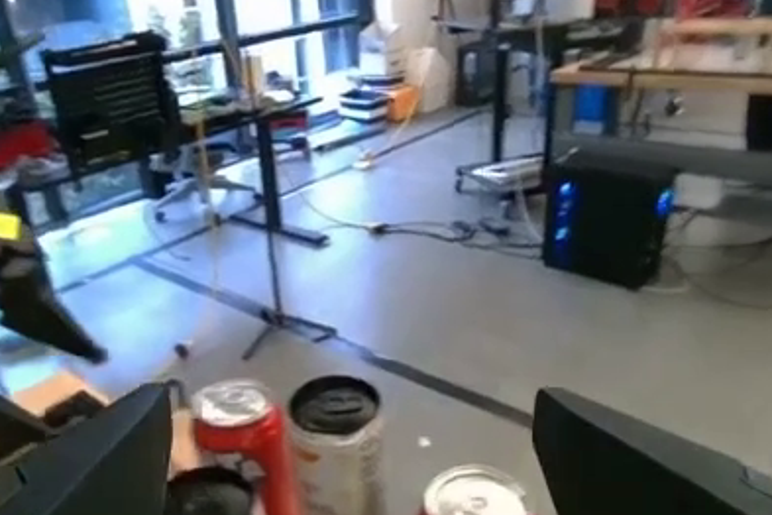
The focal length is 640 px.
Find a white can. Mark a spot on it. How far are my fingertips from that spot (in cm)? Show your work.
Where the fingertips would meet: pixel (370, 408), depth ≈ 10.9 cm
White can: pixel (332, 407), depth ≈ 36.6 cm
Forward = object depth − fingertip depth = 36.6 − 10.9 = 25.7 cm
Right of the fingertips ≈ 0.3 cm
Down from the fingertips ≈ 4.4 cm
Distance = √(forward² + right² + down²) = √(25.7² + 0.3² + 4.4²) = 26.1 cm
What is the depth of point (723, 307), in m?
2.58
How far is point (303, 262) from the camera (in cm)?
333.0
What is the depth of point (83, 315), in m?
3.04
